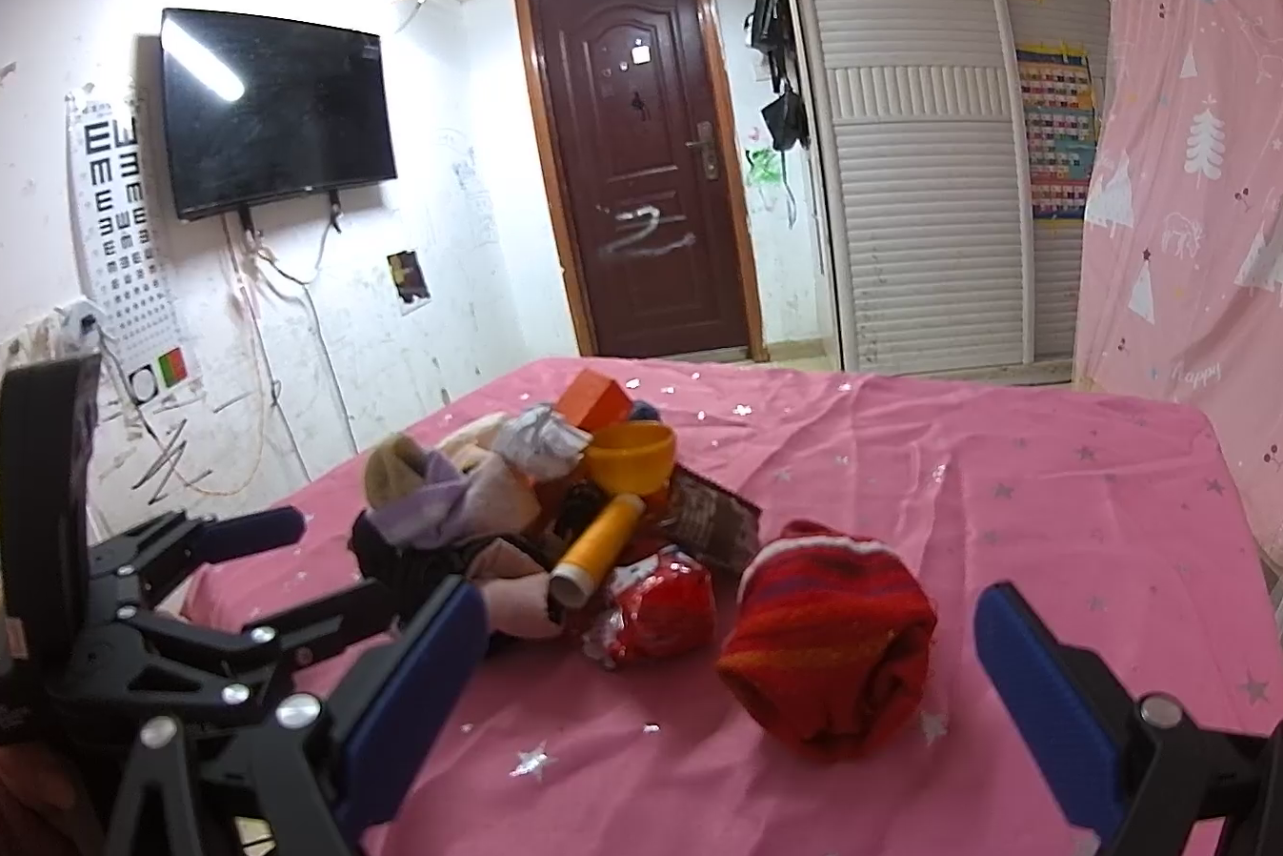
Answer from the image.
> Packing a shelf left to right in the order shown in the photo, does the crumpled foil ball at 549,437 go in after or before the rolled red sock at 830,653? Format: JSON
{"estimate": "before"}
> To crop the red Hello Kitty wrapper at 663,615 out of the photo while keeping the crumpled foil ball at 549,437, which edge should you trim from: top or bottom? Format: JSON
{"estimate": "bottom"}
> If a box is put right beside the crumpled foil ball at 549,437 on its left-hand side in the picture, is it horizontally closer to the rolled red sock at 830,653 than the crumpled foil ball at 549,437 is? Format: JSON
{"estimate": "no"}
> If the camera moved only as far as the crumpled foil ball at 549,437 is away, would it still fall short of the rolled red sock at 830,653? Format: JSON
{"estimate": "no"}
